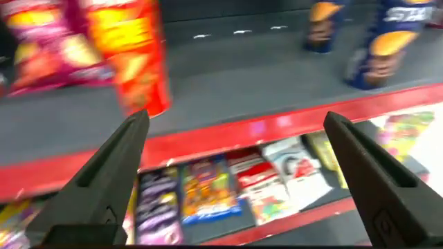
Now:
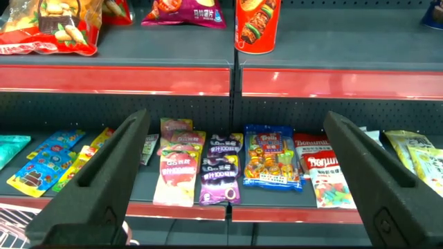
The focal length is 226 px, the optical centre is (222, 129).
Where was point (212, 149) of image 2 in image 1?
[146, 192]
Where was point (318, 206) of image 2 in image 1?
[258, 224]
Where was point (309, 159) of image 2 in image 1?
[242, 178]
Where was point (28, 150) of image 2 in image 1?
out of view
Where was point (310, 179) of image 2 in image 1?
[247, 198]
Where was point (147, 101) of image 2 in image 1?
hidden
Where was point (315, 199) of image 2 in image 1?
[253, 218]
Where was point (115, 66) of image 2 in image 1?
out of view
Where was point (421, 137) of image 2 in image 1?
hidden
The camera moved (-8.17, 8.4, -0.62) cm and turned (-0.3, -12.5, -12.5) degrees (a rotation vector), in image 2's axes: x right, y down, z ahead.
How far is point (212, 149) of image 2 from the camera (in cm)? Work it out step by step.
Match in image 1: (146, 192)
Lens distortion: small
With the camera's turn undone = (146, 192) rotated by (0.3, 12.5, 12.5) degrees = (187, 176)
Shift in y = 176 − 149 = 27 px
Pixels from centre = 176 − 129 = 47 px
Depth = (focal length × move down − pixels from centre × move ahead) ÷ shift = (226 × 8.4 − 47 × (-0.62)) ÷ 27 = (1898.4 − (-29.14)) ÷ 27 = 1927.54 ÷ 27 = 71.4 cm
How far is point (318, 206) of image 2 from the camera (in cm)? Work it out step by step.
Match in image 1: (258, 224)
Lens distortion: small
With the camera's turn undone = (258, 224) rotated by (0.3, 12.5, 12.5) degrees = (288, 239)
Shift in y = 239 − 206 = 33 px
Pixels from centre = 239 − 129 = 110 px
Depth = (focal length × move down − pixels from centre × move ahead) ÷ shift = (226 × 8.4 − 110 × (-0.62)) ÷ 33 = (1898.4 − (-68.2)) ÷ 33 = 1966.6 ÷ 33 = 59.6 cm
